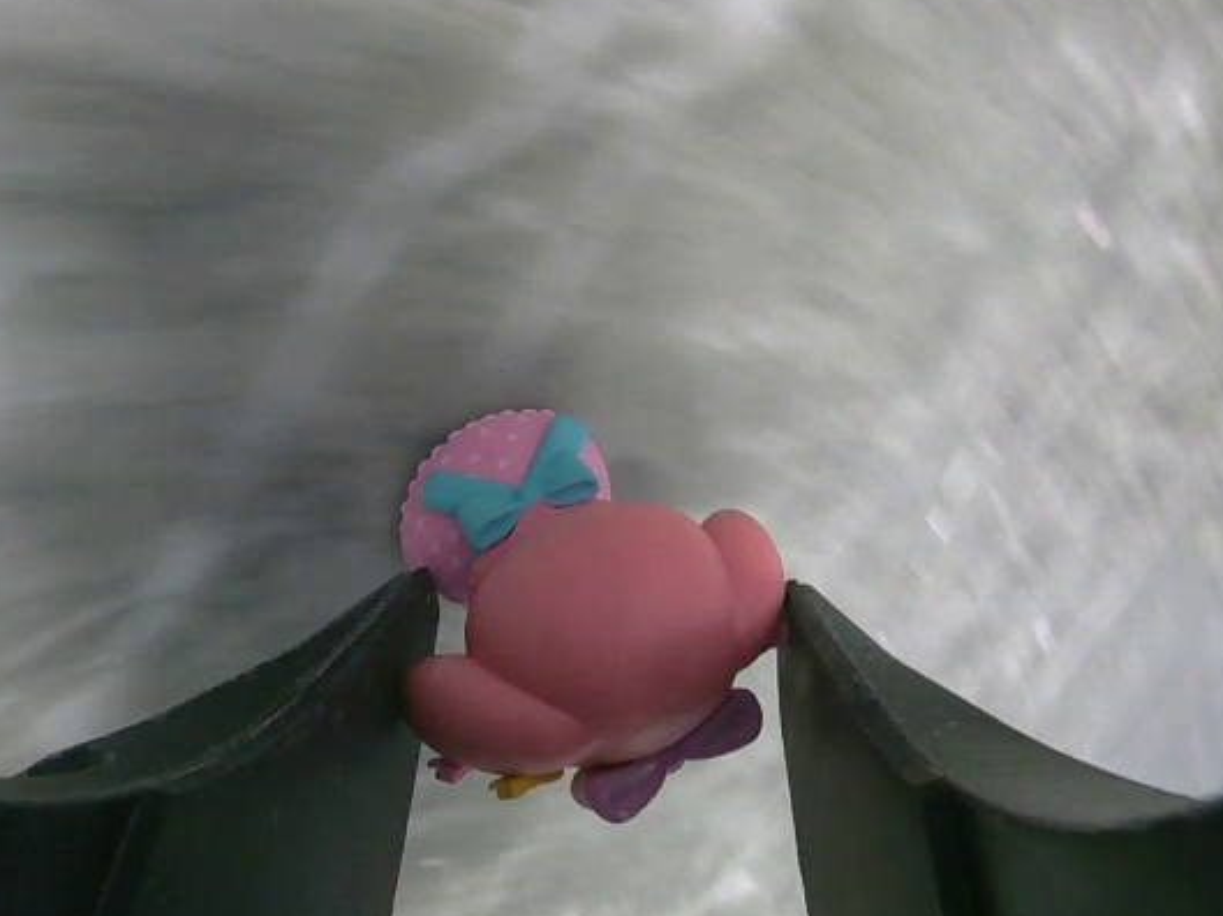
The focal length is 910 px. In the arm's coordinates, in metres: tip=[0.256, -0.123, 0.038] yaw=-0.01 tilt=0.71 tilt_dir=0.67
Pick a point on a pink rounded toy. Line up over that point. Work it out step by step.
Pink rounded toy: at (602, 658)
Where the gripper would land: (608, 596)
Offset right in the image ≈ -0.016 m
Offset up in the image ≈ 0.010 m (measured parallel to the ground, though from here the point appears below the landing spot)
Image right, in the arm's axes = (cos(yaw), sin(yaw)) = (cos(-0.01), sin(-0.01)) = (1.000, -0.010)
Image up, in the arm's axes = (-sin(yaw), cos(yaw)) = (0.010, 1.000)
Move = offset right × image right + offset up × image up = -0.016 × (1.000, -0.010) + 0.010 × (0.010, 1.000) = (-0.016, 0.010) m
Goal = tip + move = (0.256, -0.123) + (-0.016, 0.010) = (0.240, -0.113) m
Length of the move = √((-0.016)² + 0.010²) = 0.019 m
Lined up before the move (within 0.02 m)? 0.019 < 0.02, so yes
